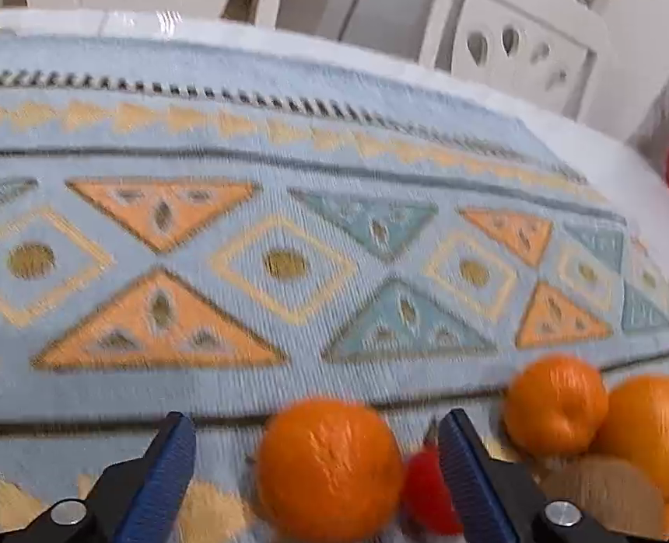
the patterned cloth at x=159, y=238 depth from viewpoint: 17.6 cm
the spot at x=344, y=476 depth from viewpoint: 10.8 cm
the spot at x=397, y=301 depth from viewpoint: 20.1 cm
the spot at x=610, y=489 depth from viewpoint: 11.9 cm
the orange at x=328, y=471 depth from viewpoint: 10.7 cm
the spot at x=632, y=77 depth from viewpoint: 68.5 cm
